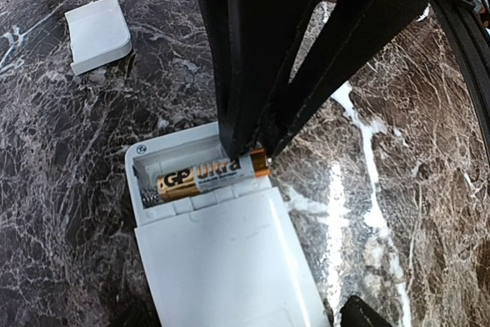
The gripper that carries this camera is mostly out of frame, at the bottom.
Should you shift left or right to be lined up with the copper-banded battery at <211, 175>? left
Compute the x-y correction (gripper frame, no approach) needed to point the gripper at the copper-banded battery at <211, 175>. Left by 1.3cm / up by 4.2cm.
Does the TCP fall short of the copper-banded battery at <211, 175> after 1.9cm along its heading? Yes.
